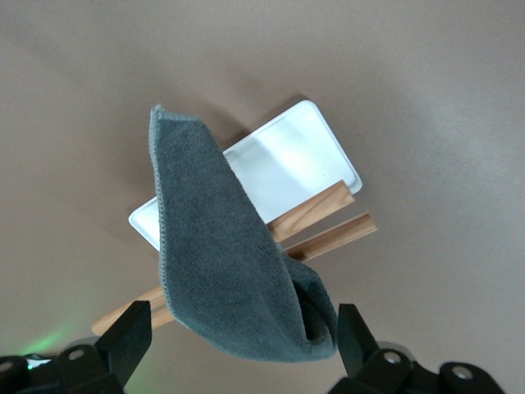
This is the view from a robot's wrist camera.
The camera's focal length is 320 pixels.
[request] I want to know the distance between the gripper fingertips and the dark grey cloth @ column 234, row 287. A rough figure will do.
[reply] 3 cm
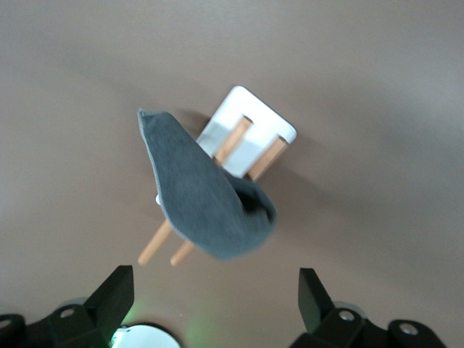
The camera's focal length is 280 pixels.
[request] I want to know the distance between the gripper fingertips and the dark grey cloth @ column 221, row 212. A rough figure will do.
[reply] 9 cm
